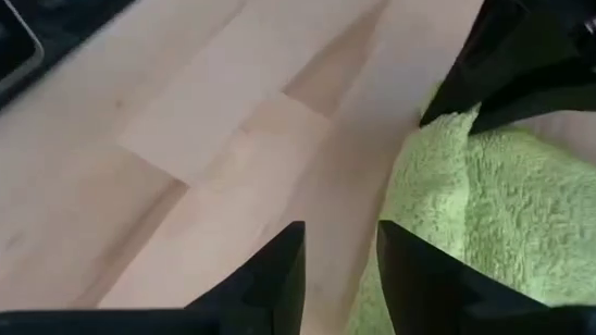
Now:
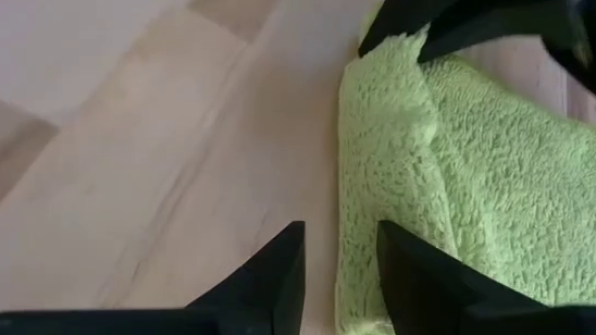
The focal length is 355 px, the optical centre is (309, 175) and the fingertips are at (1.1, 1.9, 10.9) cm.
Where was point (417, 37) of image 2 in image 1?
[468, 114]
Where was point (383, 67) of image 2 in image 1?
[426, 141]
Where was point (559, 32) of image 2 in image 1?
out of view
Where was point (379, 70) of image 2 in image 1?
[423, 142]
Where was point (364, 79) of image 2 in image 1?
[412, 149]
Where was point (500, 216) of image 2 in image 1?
[554, 282]
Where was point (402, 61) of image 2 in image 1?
[445, 136]
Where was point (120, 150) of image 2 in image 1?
[228, 204]
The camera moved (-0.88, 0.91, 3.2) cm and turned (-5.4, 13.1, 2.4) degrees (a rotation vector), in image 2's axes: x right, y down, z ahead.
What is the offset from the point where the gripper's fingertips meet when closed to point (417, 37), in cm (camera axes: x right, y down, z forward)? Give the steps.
In image 1: (468, 114)
Lens distortion: small
Corrected for the turn = (468, 114) rotated by (5.4, -13.1, -2.4) degrees = (377, 80)
Shift in y = 80 - 37 = 43 px
Pixels from centre = 80 - 175 = -95 px
Depth = (focal length · move down - pixels from centre · move ahead) / shift = (355 · 0.91 - (-95) · 3.2) / 43 = (323.05 - (-304)) / 43 = 627.05 / 43 = 14.6 cm
Right of the camera = (x - centre x) · depth / focal length = (417 - 309) · 14.6 / 355 = 4.4 cm
Down from the camera = (y - centre y) · depth / focal length = (37 - 175) · 14.6 / 355 = -5.7 cm
From the fingertips = (right, down, depth) - fingertips = (4.4, -5.7, 14.6) - (1.1, 1.9, 10.9) = (3.3, -7.6, 3.7) cm
Between the fingers? no
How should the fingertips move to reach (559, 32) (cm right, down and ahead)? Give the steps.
In image 1: out of view, so can't triangulate
Depth by eye ≈ 15.3 cm
Right of the camera ≈ 10.9 cm
Down from the camera ≈ -6.3 cm
From the fingertips = (right, down, depth) - fingertips = (10.9, -6.3, 15.3) - (1.1, 1.9, 10.9) = (9.8, -8.2, 4.4) cm
Between the fingers? no
